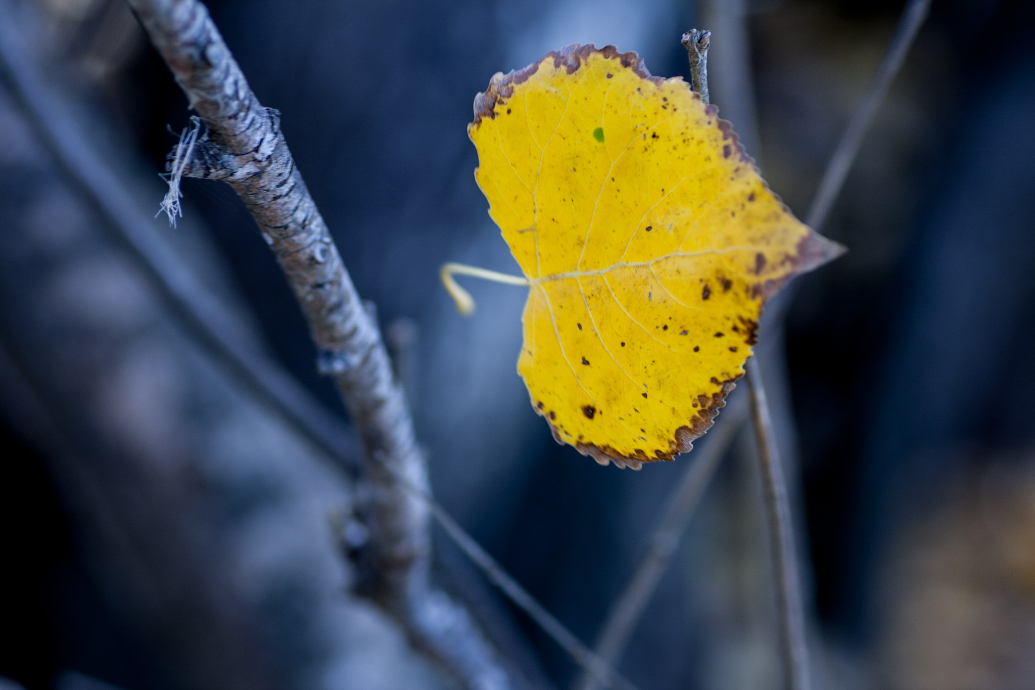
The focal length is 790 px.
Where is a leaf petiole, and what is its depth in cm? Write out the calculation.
Pixel: (476, 273)
Edge pixels: (443, 284), (525, 278)
Size in the image = √((525 − 443)² + (284 − 278)²) = 82 px
Actual size ≈ 1.3 cm
Depth = focal length × actual size / size in the image = 790 × 1.3 / 82 = 12.5 cm
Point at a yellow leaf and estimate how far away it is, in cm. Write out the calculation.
Pixel: (629, 246)
Edge pixels: (576, 45), (682, 451)
Size in the image = √((682 − 576)² + (451 − 45)²) = 420 px
Actual size ≈ 5.3 cm
Depth = focal length × actual size / size in the image = 790 × 5.3 / 420 = 10.0 cm
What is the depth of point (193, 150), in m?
0.087
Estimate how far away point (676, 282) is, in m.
0.095
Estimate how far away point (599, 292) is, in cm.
10.5
